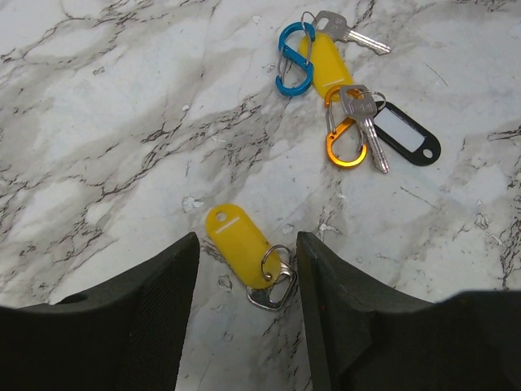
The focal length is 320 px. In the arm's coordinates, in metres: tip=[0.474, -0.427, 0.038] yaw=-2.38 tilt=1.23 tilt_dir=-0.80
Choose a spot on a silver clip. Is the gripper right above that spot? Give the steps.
Silver clip: pixel (273, 295)
Where the gripper would land: (249, 244)
Offset right in the picture ≈ 0.011 m
Offset up in the picture ≈ -0.024 m
Picture right, in the arm's axes = (cos(yaw), sin(yaw)) = (cos(-2.38), sin(-2.38)) = (-0.724, -0.690)
Picture up, in the arm's axes = (-sin(yaw), cos(yaw)) = (0.690, -0.724)
Move = offset right × picture right + offset up × picture up = 0.011 × (-0.724, -0.690) + (-0.024) × (0.690, -0.724) = (-0.025, 0.010) m
Target = tip + move = (0.474, -0.427) + (-0.025, 0.010) = (0.449, -0.417) m
Length of the move = √((-0.025)² + 0.010²) = 0.027 m
Lined up (within 0.02 m)? 0.027 ≥ 0.02, so no
